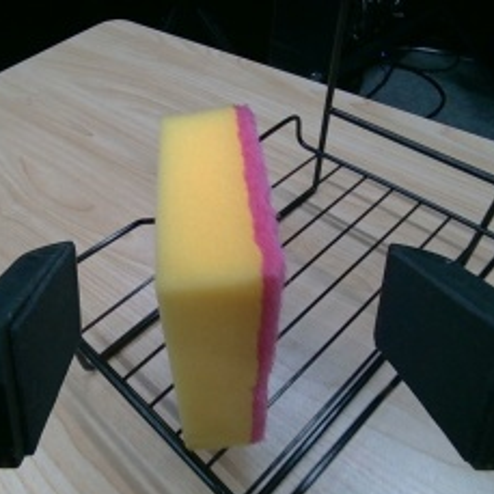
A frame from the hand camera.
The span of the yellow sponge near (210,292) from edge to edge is 1.1 in.
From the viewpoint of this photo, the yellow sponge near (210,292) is 4.1 in away.
